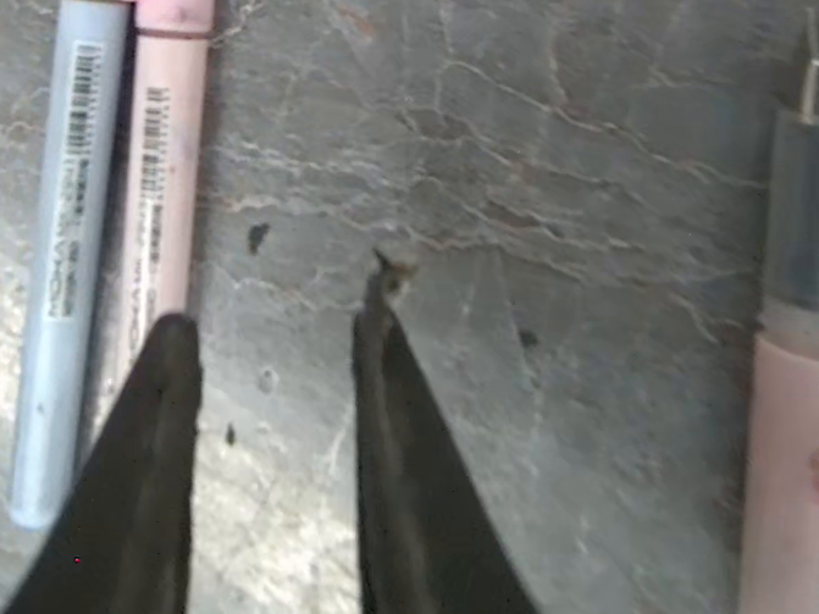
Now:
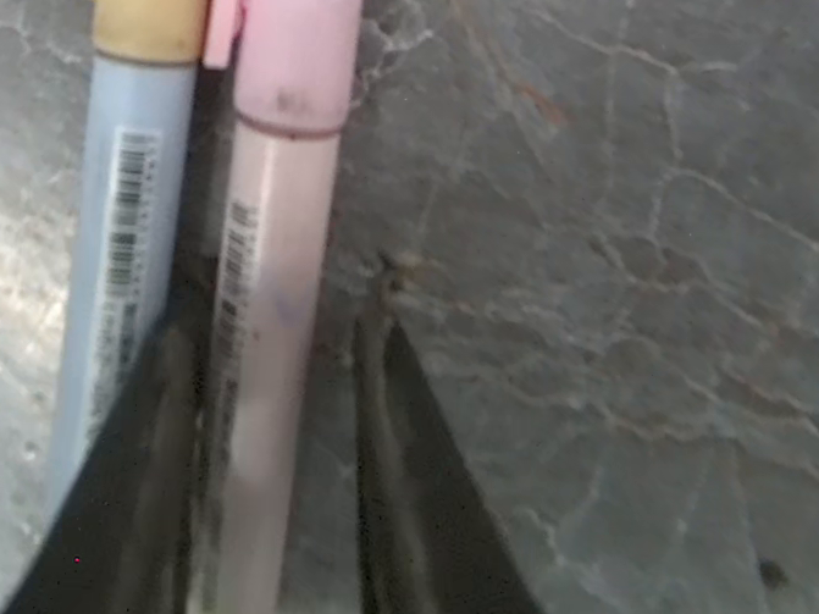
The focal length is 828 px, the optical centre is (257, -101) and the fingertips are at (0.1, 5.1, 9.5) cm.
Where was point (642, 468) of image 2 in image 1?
[437, 269]
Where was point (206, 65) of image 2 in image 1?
out of view
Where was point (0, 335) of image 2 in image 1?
out of view
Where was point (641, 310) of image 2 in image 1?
[431, 159]
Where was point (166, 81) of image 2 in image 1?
[107, 11]
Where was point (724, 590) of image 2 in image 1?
[496, 352]
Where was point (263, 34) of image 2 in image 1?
out of view
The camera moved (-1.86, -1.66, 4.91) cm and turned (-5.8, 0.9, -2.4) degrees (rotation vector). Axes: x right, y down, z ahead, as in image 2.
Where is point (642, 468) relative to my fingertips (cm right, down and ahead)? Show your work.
In image 1: (437, 269)
Lens distortion: small
With the camera's turn undone = (437, 269) rotated by (5.8, -0.9, 2.4) degrees = (403, 178)
Parallax in y = 178 − 468 = -290 px
Pixels from centre = 178 − (-101) = 279 px
Depth = (focal length × move down − pixels from centre × move ahead) / parallax = (828 × (-1.66) − 279 × 4.91) / (-290) = (-1374.48 − 1369.89) / (-290) = -2744.37 / (-290) = 9.5 cm
Right of the camera ≈ 4.4 cm
Down from the camera ≈ 6.1 cm
From the fingertips = (right, down, depth) − fingertips = (4.4, 6.1, 9.5) − (0.1, 5.1, 9.5) = (4.3, 1.0, 0.0) cm
Between the fingers? maybe
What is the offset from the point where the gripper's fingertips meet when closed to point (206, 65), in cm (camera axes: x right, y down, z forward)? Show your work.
In image 1: out of view, so can't triangulate
Estimated depth ≈ 9.2 cm
Right of the camera ≈ -0.6 cm
Down from the camera ≈ 1.7 cm
From the fingertips = (right, down, depth) − fingertips = (-0.6, 1.7, 9.2) − (0.1, 5.1, 9.5) = (-0.7, -3.4, -0.3) cm
Between the fingers? no
